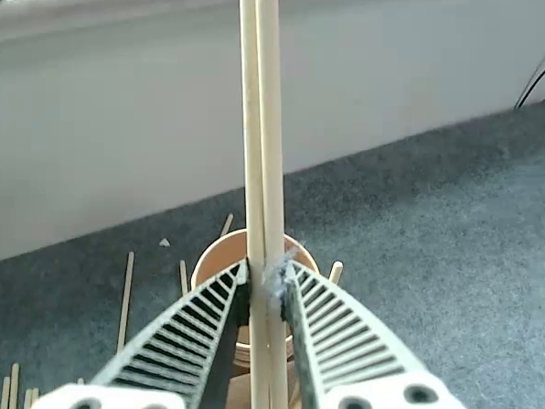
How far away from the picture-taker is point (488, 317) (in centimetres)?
42.0

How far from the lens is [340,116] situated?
0.508 meters

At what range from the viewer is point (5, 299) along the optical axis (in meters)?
0.432

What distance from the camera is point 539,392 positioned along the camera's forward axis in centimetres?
37.3

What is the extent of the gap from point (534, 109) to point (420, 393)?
0.698 meters

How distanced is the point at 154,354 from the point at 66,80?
12.99 inches

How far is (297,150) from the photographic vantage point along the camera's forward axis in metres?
0.523

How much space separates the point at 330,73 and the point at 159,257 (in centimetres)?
27.8

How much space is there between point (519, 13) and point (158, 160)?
0.462m

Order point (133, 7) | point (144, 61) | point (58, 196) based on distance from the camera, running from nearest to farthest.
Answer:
point (133, 7) → point (144, 61) → point (58, 196)

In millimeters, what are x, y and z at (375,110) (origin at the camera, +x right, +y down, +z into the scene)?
(130, -119, 523)

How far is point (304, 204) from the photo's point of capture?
51.5 cm

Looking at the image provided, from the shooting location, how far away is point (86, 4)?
292 millimetres

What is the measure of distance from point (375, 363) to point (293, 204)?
0.432 metres

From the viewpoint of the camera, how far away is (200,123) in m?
0.436

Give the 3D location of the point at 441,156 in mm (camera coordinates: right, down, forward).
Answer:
(233, -66, 569)

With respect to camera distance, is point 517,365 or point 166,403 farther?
point 517,365

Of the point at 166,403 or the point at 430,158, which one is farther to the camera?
the point at 430,158

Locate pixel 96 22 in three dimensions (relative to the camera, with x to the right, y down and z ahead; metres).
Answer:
(-0.130, -0.135, 0.311)

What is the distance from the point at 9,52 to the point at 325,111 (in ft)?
1.031

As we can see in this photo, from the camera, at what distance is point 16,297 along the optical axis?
0.434 meters

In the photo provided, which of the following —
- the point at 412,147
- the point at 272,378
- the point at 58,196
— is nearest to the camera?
the point at 272,378

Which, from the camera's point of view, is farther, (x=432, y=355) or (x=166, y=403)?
(x=432, y=355)
